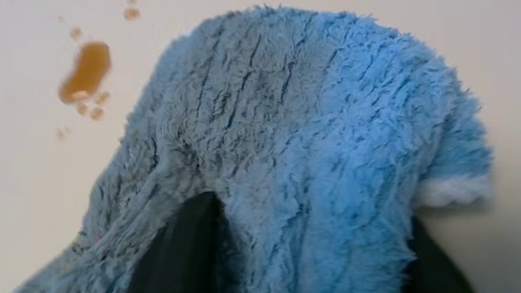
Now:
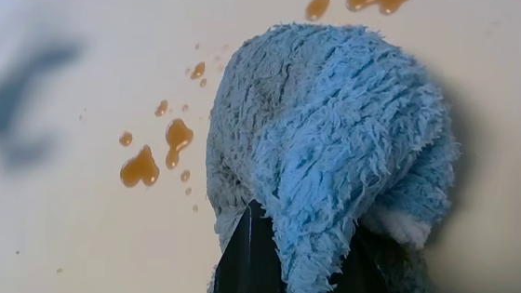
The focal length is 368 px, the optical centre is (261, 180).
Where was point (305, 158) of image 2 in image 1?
moved
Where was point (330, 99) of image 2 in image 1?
moved
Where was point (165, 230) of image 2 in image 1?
out of view
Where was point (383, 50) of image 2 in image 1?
moved
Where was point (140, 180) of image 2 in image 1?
out of view
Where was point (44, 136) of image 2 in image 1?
out of view
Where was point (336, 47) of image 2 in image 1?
moved
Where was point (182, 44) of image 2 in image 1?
out of view
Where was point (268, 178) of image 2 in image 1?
moved
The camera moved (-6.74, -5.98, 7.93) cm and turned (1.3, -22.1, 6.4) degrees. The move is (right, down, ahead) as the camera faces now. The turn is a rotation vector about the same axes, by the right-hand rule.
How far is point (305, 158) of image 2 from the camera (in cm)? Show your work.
Same point in image 1: it moved, so can't triangulate
Depth by eye ≈ 8.3 cm
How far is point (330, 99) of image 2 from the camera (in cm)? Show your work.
Same point in image 1: it moved, so can't triangulate
Depth by eye ≈ 8.9 cm
